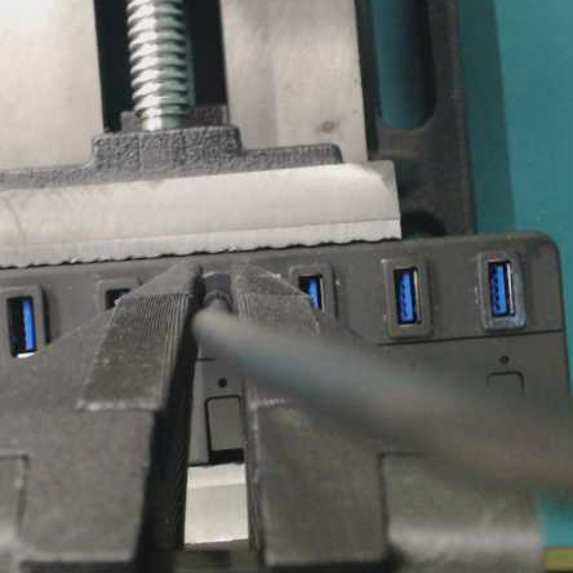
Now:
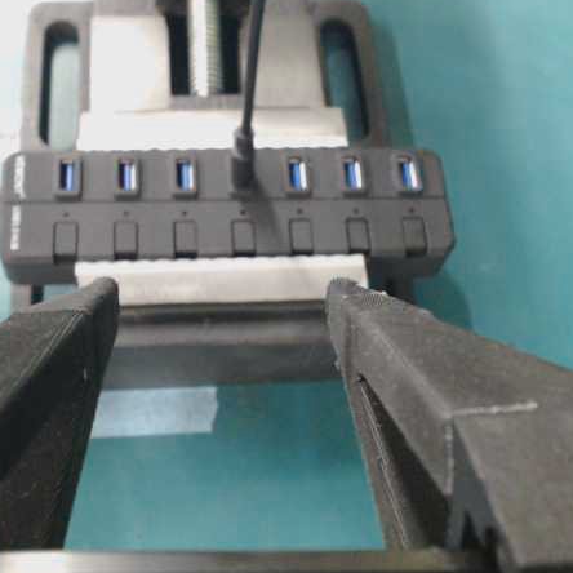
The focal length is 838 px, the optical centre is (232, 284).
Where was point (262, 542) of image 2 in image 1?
out of view
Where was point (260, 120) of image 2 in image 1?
[251, 187]
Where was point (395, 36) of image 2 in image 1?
out of view
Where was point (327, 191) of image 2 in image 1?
[363, 332]
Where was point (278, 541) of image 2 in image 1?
out of view
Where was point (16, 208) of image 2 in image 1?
out of view
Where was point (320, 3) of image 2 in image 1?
out of view
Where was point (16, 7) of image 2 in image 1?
out of view
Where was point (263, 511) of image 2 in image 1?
out of view
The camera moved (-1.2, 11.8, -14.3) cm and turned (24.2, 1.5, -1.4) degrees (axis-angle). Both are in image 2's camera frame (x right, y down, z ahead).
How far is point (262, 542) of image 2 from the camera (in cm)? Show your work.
Match in image 1: out of view, so can't triangulate
Depth by eye ≈ 30.6 cm
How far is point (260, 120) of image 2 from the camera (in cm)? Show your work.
Match in image 1: (251, 187)
Lens distortion: small
Without the rotation = (251, 187) rotated by (-24.2, -1.5, 1.4) degrees = (227, 550)
Parallax in y = 550 − 120 = 430 px
Pixels from centre = 550 − 284 = 266 px
Depth = (focal length × move down − pixels from centre × move ahead) ÷ parallax = (838 × 11.8 − 266 × (-14.3)) ÷ 430 = (9888.4 − (-3803.8)) ÷ 430 = 13692.2 ÷ 430 = 31.8 cm
